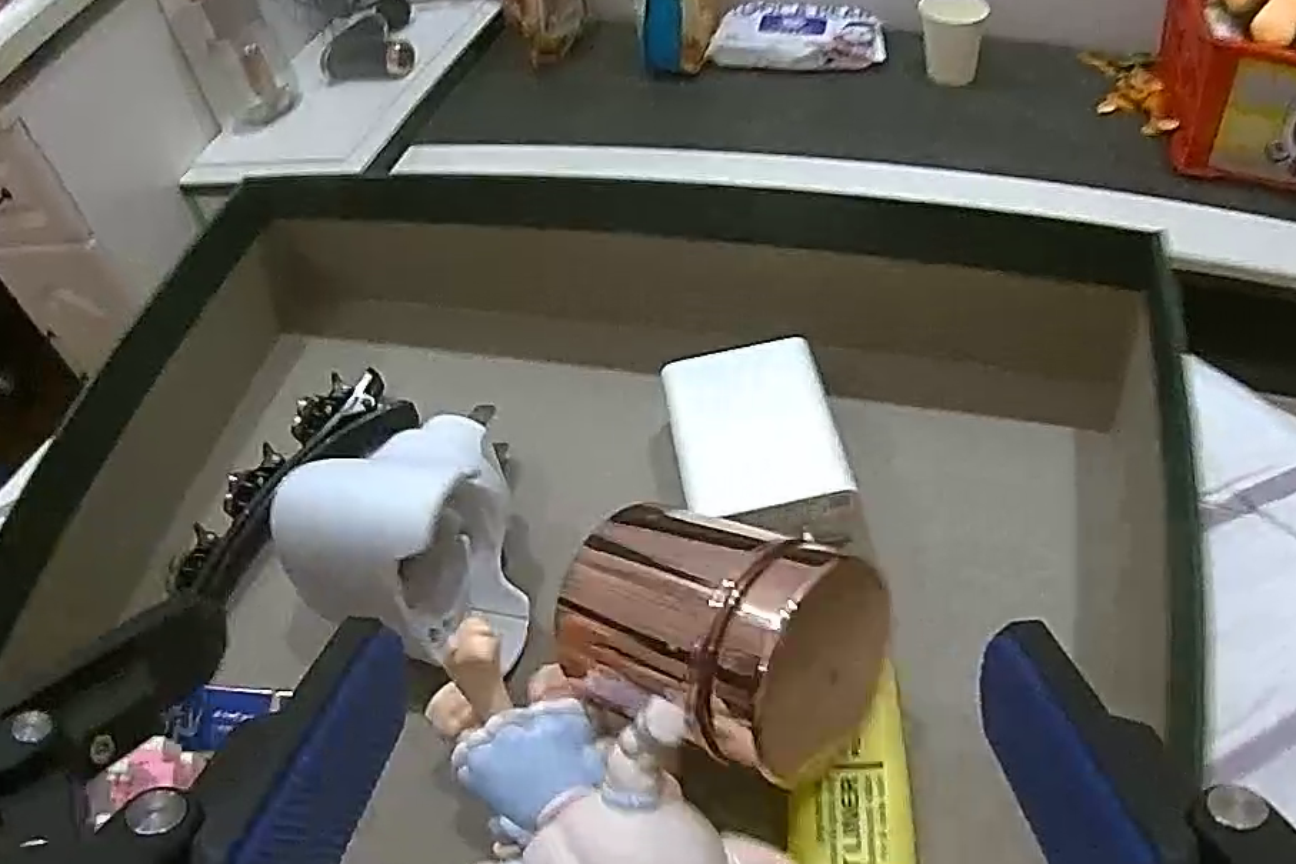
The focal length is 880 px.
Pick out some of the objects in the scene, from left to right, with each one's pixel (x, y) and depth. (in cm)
- white plastic holder: [407, 536], 17.0 cm
- white wet wipes pack: [750, 34], 94.7 cm
- white box: [756, 440], 21.0 cm
- rose gold metallic cylinder: [773, 646], 14.4 cm

